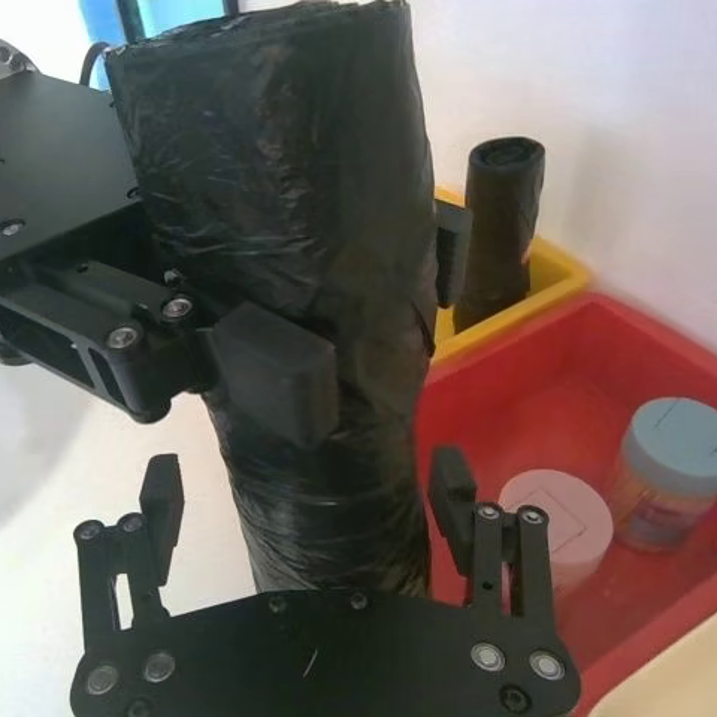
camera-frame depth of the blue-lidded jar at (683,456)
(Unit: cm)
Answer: roughly 28.1 centimetres
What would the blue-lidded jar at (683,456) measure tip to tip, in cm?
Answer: roughly 8.6 centimetres
